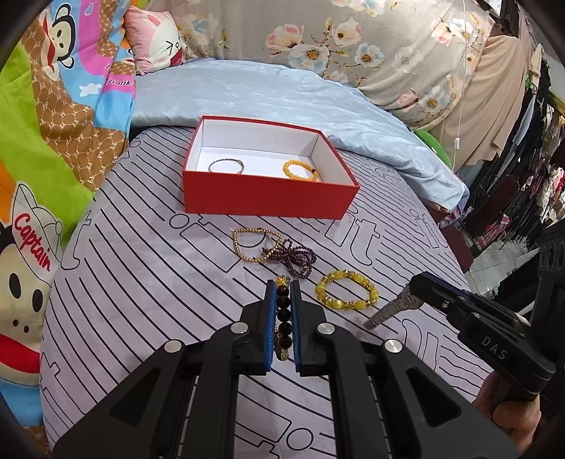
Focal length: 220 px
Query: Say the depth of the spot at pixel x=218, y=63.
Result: I'd estimate 77.3 cm.
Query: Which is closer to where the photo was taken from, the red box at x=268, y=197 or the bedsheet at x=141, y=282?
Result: The bedsheet sits closer.
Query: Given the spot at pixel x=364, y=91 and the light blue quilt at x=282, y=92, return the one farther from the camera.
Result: I'd go with the spot at pixel x=364, y=91.
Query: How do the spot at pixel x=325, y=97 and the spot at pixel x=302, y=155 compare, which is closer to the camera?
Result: The spot at pixel x=302, y=155 is in front.
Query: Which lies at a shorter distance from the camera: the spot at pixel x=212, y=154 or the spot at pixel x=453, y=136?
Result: The spot at pixel x=212, y=154 is nearer the lens.
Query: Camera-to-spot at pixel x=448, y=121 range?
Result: Roughly 94.7 cm from the viewpoint.
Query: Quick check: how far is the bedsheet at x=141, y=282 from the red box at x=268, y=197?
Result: Close to 17.9 cm.
